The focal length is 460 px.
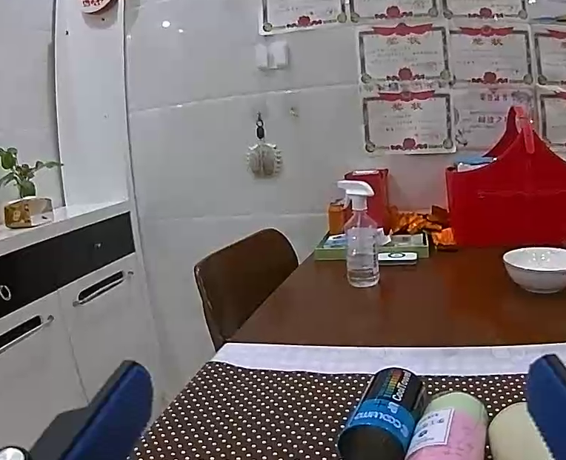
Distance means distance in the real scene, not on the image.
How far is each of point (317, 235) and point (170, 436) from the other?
104.0 centimetres

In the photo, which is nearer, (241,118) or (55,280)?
(55,280)

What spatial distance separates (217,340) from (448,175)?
72.7 cm

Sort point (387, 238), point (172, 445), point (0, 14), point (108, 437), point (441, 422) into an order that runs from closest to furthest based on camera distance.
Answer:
point (108, 437) < point (441, 422) < point (172, 445) < point (387, 238) < point (0, 14)

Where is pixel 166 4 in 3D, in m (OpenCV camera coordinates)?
(-0.430, -0.789, 1.439)

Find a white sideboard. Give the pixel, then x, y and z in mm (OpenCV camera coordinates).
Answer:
(22,300), at (-705, 184, 1074)

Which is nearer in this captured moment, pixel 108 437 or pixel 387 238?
pixel 108 437

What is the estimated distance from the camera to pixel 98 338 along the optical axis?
1379 mm

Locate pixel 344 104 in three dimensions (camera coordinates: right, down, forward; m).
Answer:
(0.183, -0.381, 1.344)

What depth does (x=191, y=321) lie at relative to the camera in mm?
1662

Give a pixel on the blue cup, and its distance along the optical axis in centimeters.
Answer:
[381,422], 36.5 centimeters

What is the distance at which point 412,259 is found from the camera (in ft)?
3.402

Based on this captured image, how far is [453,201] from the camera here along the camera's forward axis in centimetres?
113.8

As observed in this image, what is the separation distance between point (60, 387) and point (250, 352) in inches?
33.22

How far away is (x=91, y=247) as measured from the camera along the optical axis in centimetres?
137.9

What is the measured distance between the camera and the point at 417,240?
117.1 centimetres

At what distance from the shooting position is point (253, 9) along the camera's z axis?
1.359 m

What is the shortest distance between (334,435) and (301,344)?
0.784ft

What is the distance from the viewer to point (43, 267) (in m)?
1.162
